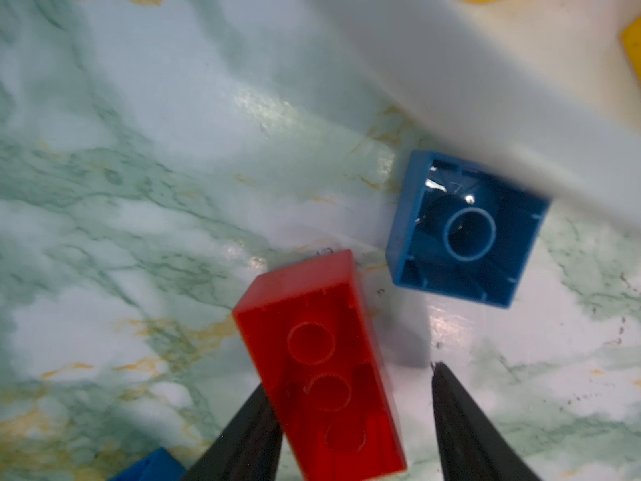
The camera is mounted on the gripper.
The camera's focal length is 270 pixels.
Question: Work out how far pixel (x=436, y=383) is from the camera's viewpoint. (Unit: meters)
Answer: 0.087 meters.

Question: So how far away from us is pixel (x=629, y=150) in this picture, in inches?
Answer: 2.7 inches.

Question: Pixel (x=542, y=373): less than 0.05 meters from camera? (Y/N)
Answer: N.

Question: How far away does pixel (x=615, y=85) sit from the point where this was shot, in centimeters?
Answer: 6.4 centimeters.

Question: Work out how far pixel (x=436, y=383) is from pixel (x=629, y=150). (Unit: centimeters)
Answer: 9.0 centimeters.

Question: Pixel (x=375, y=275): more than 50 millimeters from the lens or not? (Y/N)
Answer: Y.

